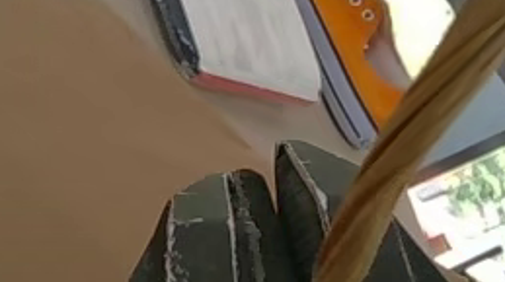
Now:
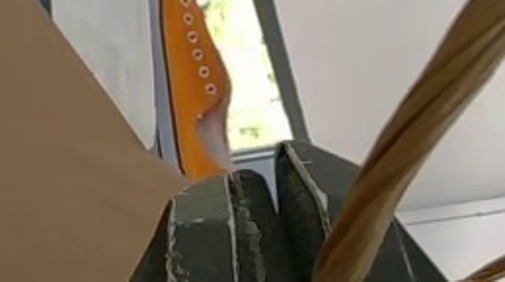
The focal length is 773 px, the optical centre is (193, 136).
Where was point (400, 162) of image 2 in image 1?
on the gripper
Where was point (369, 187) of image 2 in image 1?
on the gripper
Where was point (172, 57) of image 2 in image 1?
out of view
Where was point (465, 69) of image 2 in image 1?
on the gripper
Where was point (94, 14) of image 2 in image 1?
out of view
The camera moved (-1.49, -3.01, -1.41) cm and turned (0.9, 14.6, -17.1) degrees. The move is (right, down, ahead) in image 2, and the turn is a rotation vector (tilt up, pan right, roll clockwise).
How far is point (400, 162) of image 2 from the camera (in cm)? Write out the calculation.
In image 1: it moves with the camera, so can't triangulate
Depth by eye ≈ 5.8 cm
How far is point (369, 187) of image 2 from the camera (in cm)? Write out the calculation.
In image 1: it moves with the camera, so can't triangulate
Depth by eye ≈ 5.9 cm
